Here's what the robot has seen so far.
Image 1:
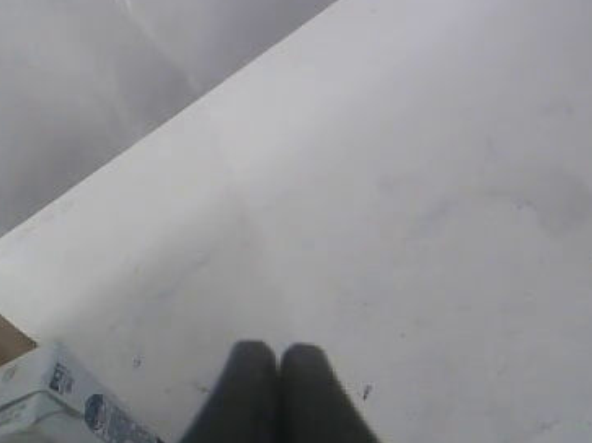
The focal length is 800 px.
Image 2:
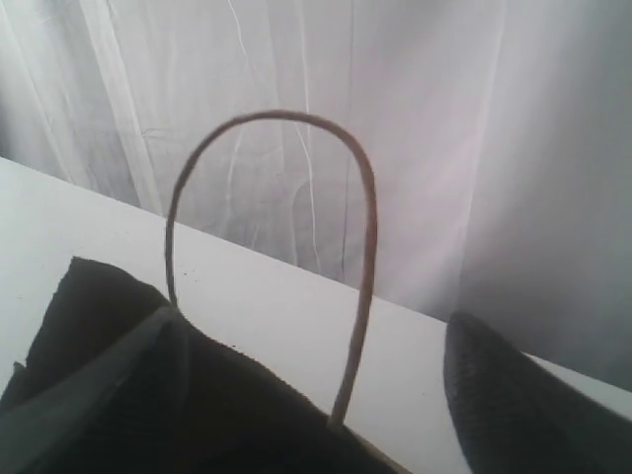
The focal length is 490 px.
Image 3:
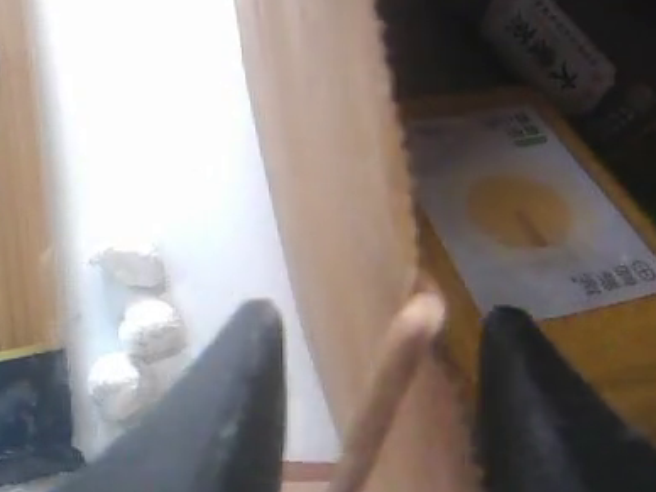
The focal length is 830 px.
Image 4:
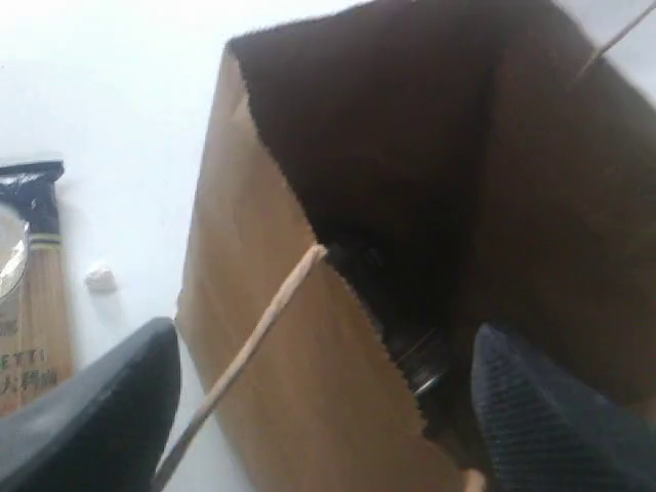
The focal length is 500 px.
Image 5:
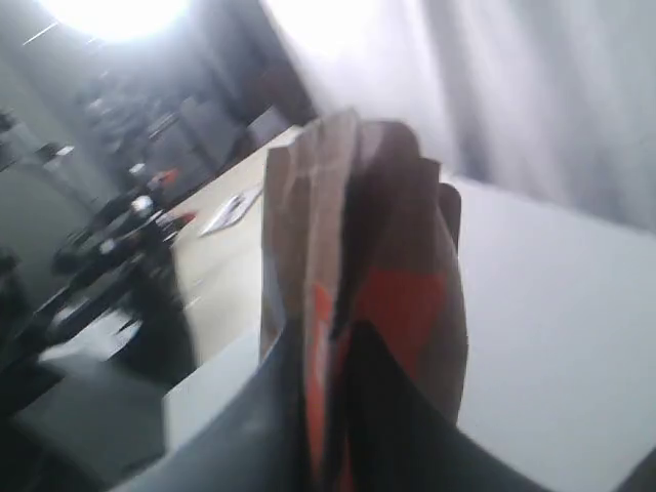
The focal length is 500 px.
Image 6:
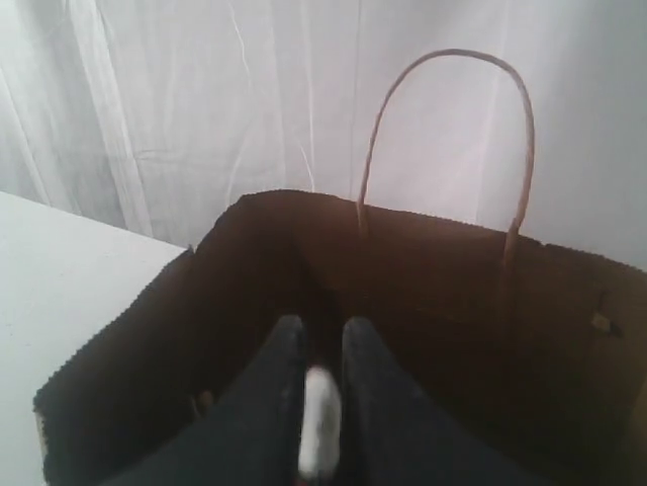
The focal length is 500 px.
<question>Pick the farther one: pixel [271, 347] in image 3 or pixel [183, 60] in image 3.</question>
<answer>pixel [183, 60] in image 3</answer>
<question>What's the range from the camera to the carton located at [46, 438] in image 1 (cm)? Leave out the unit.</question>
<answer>30.6</answer>
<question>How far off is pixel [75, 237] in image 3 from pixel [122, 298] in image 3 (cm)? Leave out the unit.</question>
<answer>2.6</answer>
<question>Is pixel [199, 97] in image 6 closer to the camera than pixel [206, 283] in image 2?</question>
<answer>nope</answer>
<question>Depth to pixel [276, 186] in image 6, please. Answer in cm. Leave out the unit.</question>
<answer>70.0</answer>
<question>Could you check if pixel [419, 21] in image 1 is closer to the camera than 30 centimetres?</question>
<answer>nope</answer>
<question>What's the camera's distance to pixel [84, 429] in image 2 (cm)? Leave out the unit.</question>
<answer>7.0</answer>
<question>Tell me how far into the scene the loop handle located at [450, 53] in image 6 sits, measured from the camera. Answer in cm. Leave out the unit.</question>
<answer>50.0</answer>
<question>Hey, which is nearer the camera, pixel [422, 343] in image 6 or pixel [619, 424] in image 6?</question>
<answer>pixel [619, 424] in image 6</answer>
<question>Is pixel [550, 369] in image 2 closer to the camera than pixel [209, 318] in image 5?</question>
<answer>yep</answer>
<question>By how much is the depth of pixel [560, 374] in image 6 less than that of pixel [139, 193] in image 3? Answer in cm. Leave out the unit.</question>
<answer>5.7</answer>
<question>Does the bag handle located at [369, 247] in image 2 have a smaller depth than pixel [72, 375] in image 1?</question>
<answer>nope</answer>
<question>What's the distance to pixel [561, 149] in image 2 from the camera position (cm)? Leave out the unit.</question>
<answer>45.6</answer>
